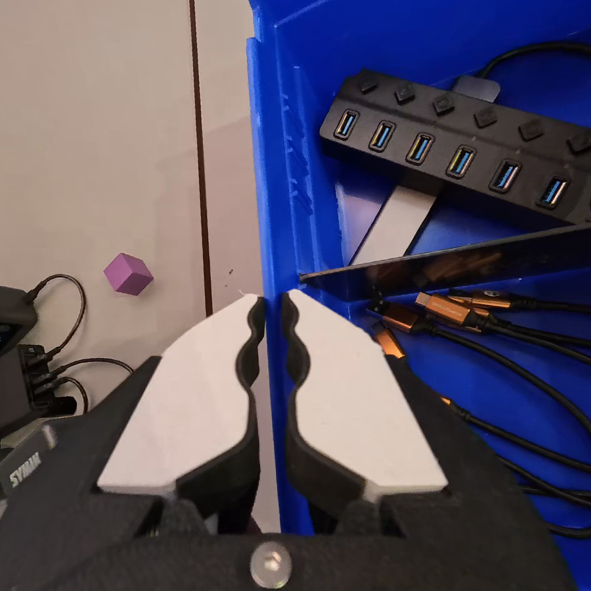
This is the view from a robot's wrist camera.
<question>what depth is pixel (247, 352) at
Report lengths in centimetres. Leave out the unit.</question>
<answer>9.6</answer>
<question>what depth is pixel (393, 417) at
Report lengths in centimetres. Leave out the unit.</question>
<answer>7.6</answer>
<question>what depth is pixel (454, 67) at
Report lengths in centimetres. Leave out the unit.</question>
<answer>22.1</answer>
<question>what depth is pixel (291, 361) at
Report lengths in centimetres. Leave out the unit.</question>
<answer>10.2</answer>
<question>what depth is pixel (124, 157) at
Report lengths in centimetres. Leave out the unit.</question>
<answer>34.0</answer>
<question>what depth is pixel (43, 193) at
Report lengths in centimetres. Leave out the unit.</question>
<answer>37.5</answer>
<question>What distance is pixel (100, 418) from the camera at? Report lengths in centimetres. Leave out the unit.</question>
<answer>7.1</answer>
